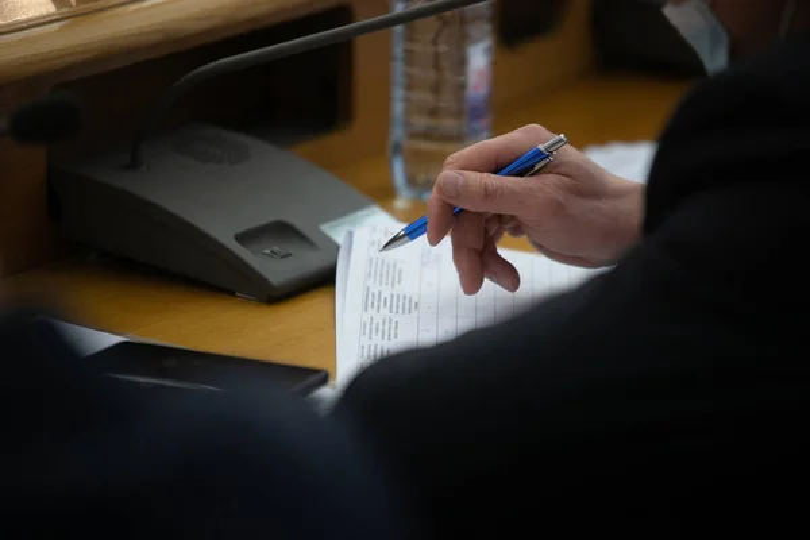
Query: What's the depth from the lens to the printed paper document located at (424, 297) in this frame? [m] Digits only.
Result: 1.37
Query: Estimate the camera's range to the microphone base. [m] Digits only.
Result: 1.41
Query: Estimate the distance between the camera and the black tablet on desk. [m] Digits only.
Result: 1.21
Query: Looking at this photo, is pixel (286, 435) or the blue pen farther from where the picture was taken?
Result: blue pen
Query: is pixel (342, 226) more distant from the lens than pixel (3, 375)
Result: yes
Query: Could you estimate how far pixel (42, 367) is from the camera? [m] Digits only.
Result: 0.92
